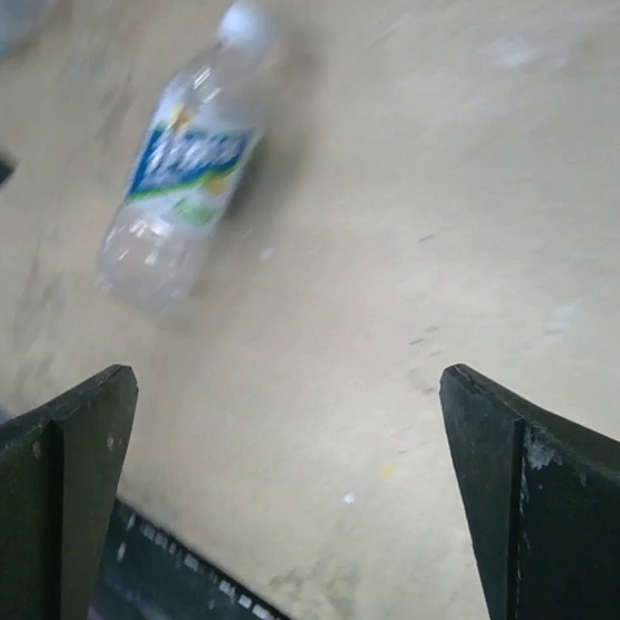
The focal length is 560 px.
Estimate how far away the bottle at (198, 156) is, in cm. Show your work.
Real size ≈ 6.2 cm
Endpoints: (146, 133), (240, 175)
Apparent size = √((240 − 146)² + (175 − 133)²) = 103 px
Distance from the camera = focal length × real size ÷ apparent size = 560 × 6.2 ÷ 103 = 33.7 cm
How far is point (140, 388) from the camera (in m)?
0.460
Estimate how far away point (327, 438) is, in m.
0.348
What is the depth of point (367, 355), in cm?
33.0
